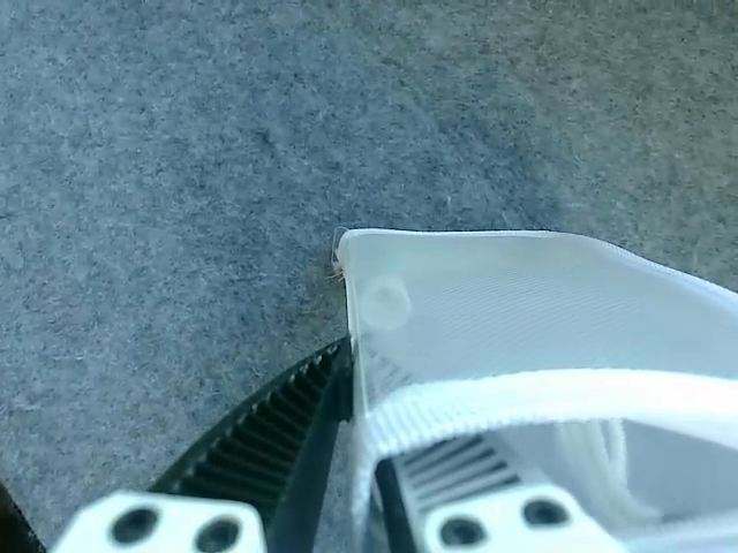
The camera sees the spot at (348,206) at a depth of 30.4 centimetres.
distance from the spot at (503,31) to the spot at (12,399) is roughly 35.9 centimetres
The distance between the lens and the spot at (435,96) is 32.7 centimetres.
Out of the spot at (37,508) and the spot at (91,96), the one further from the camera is the spot at (91,96).
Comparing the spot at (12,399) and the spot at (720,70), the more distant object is the spot at (720,70).
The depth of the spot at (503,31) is 34.2 centimetres.
